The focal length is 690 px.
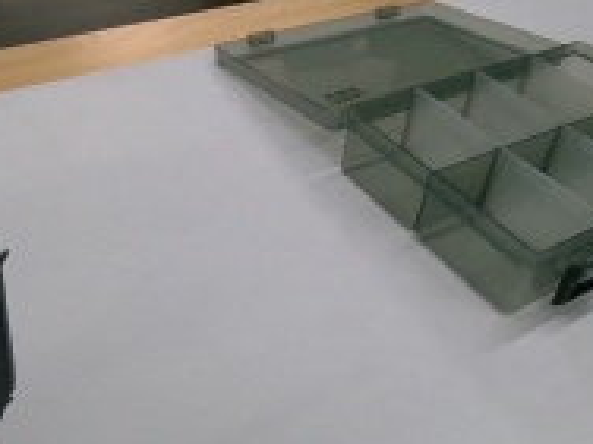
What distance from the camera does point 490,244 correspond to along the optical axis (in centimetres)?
30.9

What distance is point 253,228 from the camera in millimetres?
344

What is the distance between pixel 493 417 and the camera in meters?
0.276

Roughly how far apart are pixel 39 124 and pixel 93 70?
108mm

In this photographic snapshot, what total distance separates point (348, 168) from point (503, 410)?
0.158 metres

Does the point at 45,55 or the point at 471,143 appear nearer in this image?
the point at 471,143

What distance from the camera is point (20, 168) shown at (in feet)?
1.176

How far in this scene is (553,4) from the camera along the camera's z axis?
614 mm

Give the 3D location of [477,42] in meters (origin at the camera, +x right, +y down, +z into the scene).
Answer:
(0.132, -0.132, 0.515)

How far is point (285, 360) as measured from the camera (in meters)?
0.284

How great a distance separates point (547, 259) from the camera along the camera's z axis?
0.965 ft

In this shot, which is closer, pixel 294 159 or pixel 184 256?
pixel 184 256

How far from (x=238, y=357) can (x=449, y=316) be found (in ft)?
0.325

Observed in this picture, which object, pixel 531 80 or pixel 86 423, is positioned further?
pixel 531 80

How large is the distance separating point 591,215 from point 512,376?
0.084 m

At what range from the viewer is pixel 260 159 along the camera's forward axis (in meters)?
0.391

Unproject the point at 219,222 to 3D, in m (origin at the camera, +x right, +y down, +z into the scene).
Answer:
(-0.040, 0.000, 0.345)
